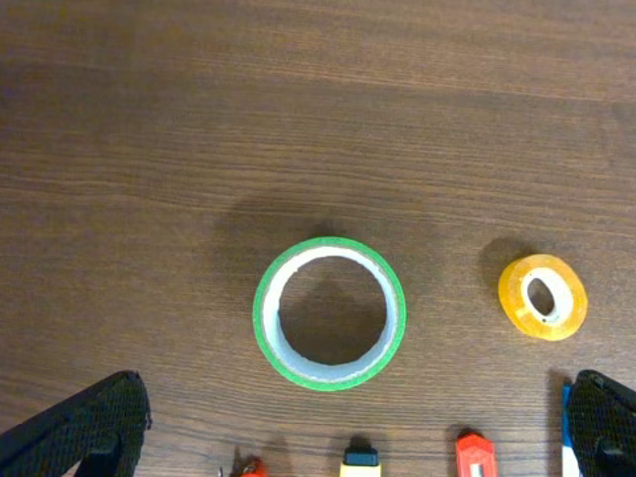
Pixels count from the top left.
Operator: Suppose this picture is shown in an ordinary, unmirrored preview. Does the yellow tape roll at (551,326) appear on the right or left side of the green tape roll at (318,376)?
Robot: right
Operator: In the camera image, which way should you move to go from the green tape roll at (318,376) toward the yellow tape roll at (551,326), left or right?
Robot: right
